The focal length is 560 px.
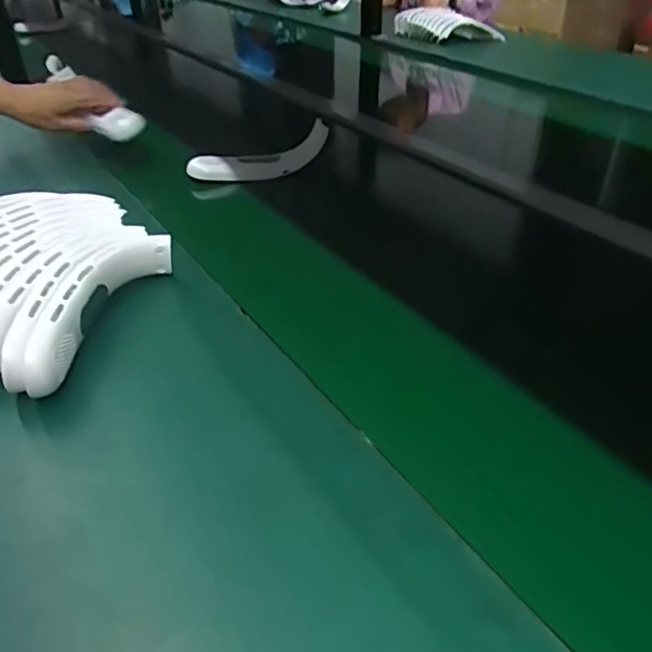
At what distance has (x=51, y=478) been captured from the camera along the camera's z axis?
37.3 centimetres

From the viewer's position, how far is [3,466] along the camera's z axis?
0.385 m

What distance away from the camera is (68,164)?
0.937 meters

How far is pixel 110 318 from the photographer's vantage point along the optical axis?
1.674 feet

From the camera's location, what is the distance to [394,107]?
6.383 feet

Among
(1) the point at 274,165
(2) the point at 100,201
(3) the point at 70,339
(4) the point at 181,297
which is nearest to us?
(3) the point at 70,339

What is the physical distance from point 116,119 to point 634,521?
86.5 centimetres

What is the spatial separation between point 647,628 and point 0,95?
103.9 centimetres

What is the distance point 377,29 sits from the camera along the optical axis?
1.597 metres

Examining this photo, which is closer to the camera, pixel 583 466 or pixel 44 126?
pixel 583 466

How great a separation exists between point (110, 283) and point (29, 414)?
14.6cm

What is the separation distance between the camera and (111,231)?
557 millimetres

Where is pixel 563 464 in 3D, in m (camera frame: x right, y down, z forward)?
(0.285, 0.166, 0.676)

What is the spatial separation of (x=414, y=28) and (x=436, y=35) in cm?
6.9

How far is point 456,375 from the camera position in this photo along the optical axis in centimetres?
63.7

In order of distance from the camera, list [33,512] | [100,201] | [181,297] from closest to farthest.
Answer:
[33,512], [181,297], [100,201]

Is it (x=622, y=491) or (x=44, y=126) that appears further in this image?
(x=44, y=126)

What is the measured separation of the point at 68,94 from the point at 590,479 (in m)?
0.843

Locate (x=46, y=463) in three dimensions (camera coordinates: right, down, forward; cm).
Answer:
(-19.1, 9.4, 38.5)

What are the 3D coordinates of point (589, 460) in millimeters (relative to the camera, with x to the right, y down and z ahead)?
(316, 162, 677)

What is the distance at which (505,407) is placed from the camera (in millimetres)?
657

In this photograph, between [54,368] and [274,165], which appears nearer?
[54,368]

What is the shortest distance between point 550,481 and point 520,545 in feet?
0.286
